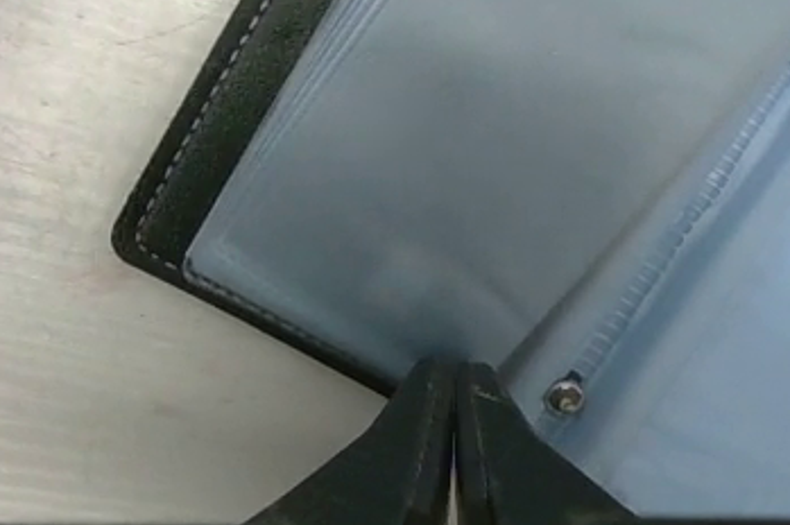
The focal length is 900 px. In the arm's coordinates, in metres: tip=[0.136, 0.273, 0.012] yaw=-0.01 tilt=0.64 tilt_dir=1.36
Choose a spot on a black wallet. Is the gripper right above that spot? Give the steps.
Black wallet: at (553, 109)
Spot straight below the gripper: (447, 362)
Error right in the picture ~ 0.016 m
Error up in the picture ~ 0.045 m
Picture right, in the arm's axes = (cos(yaw), sin(yaw)) = (cos(-0.01), sin(-0.01)) = (1.000, -0.010)
Picture up, in the arm's axes = (-sin(yaw), cos(yaw)) = (0.010, 1.000)
Move = error right * picture right + error up * picture up = 0.016 * (1.000, -0.010) + 0.045 * (0.010, 1.000) = (0.016, 0.045) m
Goal = tip + move = (0.136, 0.273) + (0.016, 0.045) = (0.152, 0.318) m
Distance to move = sqrt(0.016**2 + 0.045**2) = 0.048 m
Lined up (within 0.02 m)? 0.048 >= 0.02, so no
